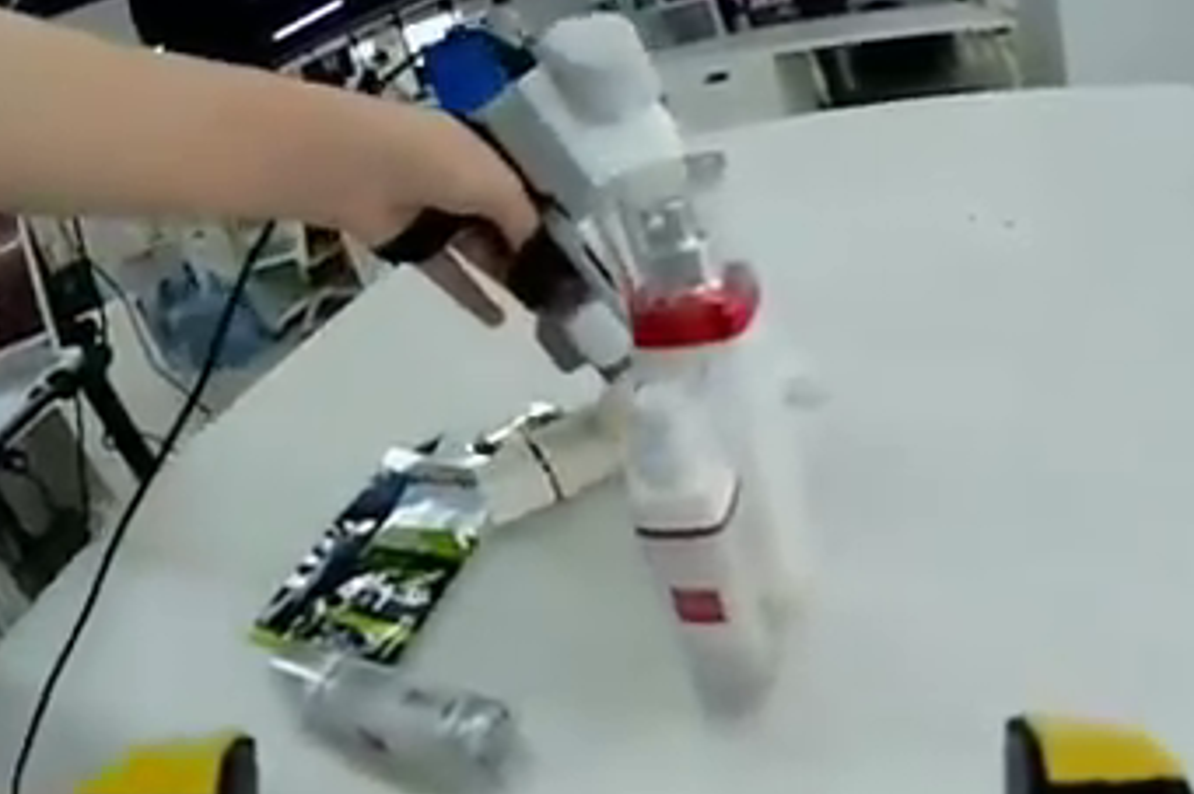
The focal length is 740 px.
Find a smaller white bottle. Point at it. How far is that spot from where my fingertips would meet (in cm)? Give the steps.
Where the fingertips would meet: at (689, 712), depth: about 12.8 cm
Smaller white bottle: at (684, 487), depth: about 19.7 cm
Forward = object depth - fingertip depth = 19.7 - 12.8 = 6.9 cm
Right of the fingertips: about 0.4 cm
Down from the fingertips: about -3.5 cm
Distance = sqrt(forward^2 + right^2 + down^2) = sqrt(6.9^2 + 0.4^2 + (-3.5)^2) = 7.7 cm
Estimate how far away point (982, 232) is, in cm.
50.9
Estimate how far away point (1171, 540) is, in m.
0.227
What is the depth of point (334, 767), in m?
0.256
